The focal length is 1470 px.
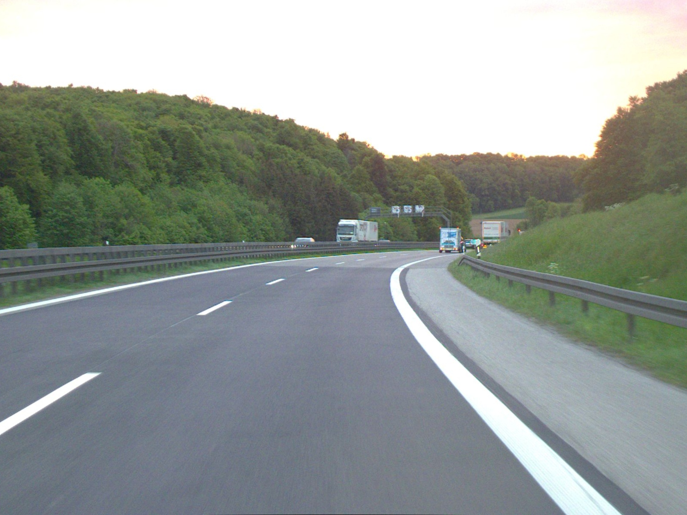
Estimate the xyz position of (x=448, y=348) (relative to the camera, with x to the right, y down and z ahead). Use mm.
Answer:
(1424, 1225, 19866)

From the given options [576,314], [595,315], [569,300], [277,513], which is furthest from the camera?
[569,300]

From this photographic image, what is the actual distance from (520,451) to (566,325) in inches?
572

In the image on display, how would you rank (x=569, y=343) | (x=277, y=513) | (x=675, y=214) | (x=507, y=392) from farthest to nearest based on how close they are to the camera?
(x=675, y=214)
(x=569, y=343)
(x=507, y=392)
(x=277, y=513)

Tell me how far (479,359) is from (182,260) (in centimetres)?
3828

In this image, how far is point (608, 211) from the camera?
62741mm

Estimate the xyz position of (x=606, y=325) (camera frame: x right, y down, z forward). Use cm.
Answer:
(397, 102, 2220)

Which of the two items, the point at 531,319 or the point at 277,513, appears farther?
the point at 531,319

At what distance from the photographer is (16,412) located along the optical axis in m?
12.6

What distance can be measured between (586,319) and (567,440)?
1276 cm

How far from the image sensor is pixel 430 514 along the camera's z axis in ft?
26.4

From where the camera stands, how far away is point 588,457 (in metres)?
10.2

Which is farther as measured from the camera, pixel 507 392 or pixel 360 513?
pixel 507 392

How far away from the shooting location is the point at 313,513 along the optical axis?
812 centimetres

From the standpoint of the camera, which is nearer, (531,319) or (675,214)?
(531,319)

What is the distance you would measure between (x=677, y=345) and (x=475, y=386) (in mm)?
4717

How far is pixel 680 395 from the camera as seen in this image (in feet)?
46.2

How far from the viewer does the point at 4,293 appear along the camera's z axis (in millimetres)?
32710

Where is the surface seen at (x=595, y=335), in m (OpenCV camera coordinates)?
(3.74, 1.15, 21.91)

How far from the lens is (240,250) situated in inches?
2836

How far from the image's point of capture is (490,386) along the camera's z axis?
49.1ft

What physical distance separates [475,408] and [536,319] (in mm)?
13889

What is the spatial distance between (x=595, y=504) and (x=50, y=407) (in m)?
5.96
